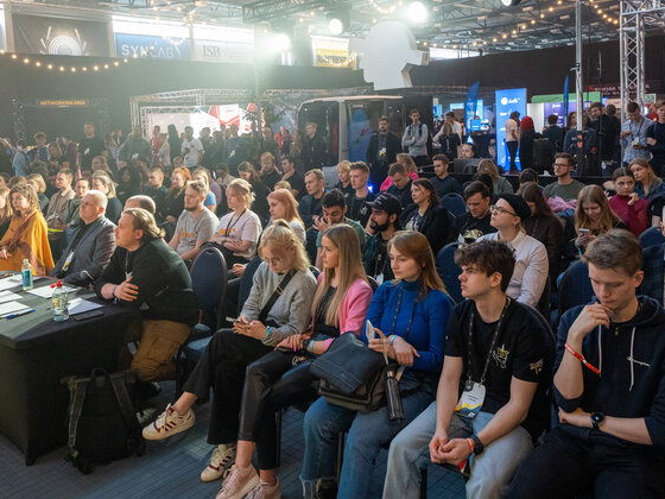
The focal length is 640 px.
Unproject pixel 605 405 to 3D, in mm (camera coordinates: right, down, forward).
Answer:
(937, 537, 2230)

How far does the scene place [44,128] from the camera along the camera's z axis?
15.8 meters

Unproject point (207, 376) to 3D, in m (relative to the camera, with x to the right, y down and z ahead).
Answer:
(-0.65, 0.66, 3.32)

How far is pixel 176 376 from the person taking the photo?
389 cm

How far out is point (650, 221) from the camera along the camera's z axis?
5118 mm

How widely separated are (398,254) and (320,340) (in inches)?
26.7

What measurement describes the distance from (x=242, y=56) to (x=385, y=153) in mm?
15307

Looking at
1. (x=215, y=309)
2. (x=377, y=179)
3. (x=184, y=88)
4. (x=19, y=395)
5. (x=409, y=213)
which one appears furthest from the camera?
(x=184, y=88)

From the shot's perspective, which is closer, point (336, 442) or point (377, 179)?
point (336, 442)

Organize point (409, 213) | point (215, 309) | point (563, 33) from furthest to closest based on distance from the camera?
1. point (563, 33)
2. point (409, 213)
3. point (215, 309)

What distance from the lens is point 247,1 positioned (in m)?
20.2

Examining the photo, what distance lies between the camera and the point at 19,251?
5.45 meters

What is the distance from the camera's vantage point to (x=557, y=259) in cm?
431

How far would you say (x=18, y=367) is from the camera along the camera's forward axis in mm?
3380

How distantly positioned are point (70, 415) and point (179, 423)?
571 mm

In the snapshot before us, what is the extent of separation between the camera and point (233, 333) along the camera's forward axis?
3.33m

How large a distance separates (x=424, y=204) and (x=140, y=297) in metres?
2.33

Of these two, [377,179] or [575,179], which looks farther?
[377,179]

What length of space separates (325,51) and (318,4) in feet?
40.0

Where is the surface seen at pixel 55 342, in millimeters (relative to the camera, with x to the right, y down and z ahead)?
(-1485, 499, 3402)

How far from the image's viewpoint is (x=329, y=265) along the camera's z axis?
10.7 ft

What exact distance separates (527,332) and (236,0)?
63.3 ft

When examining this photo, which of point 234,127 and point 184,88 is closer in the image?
point 234,127
